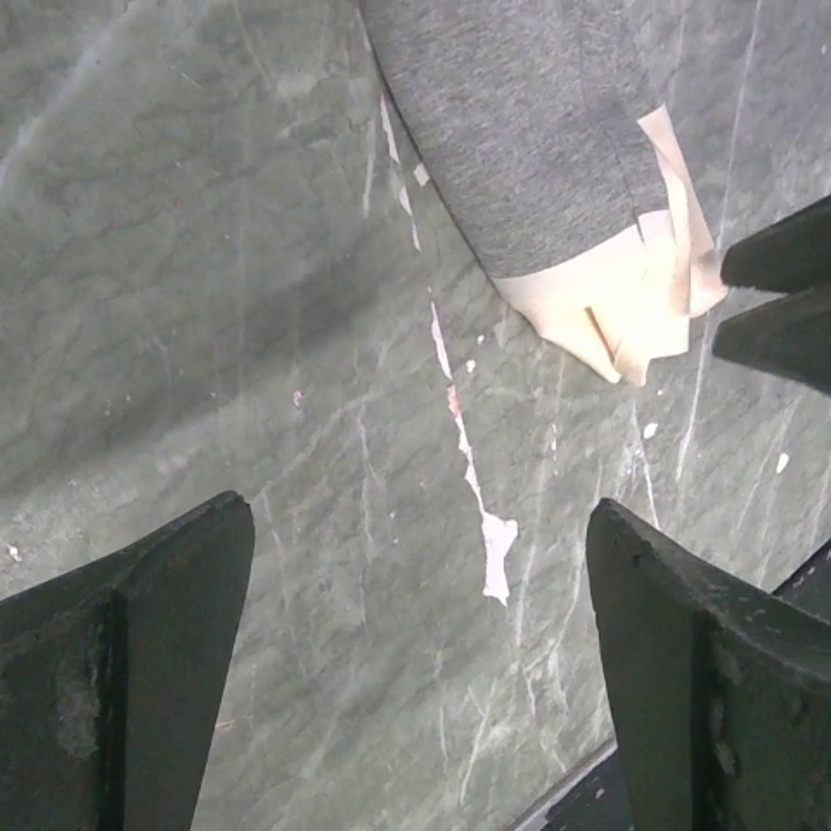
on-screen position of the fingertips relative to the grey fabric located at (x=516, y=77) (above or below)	below
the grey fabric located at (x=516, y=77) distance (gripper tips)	13 cm
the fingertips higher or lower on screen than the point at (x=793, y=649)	higher
